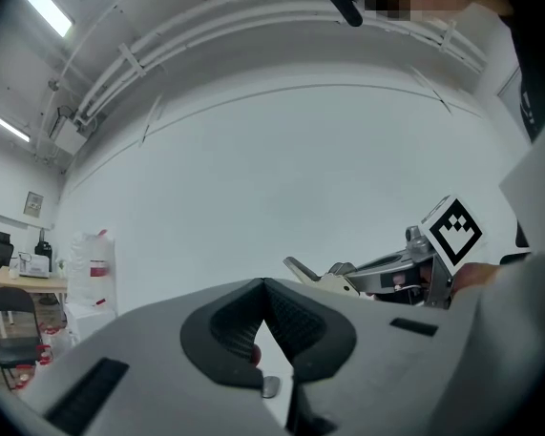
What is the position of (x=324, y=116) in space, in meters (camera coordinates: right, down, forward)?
(0.263, -0.486, 0.587)

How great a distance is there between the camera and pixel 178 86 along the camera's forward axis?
92.6 centimetres

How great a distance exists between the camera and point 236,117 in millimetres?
665

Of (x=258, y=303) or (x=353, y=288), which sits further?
(x=353, y=288)

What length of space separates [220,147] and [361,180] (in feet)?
2.14

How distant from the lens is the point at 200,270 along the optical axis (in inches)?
20.94

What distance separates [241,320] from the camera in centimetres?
7.8

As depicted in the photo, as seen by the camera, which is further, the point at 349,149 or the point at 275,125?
the point at 275,125

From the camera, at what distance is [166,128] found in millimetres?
764

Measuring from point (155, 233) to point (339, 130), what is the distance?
1031mm

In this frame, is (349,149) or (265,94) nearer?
(349,149)

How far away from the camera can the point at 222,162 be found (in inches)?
24.21

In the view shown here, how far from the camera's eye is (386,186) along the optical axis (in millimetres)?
489

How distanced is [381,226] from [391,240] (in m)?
0.07

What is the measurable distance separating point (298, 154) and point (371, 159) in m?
0.32

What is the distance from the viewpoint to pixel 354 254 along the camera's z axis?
1.532ft

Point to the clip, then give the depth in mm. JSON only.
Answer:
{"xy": [304, 271], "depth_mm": 217}

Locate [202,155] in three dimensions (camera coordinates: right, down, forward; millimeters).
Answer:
(-354, -317, 645)
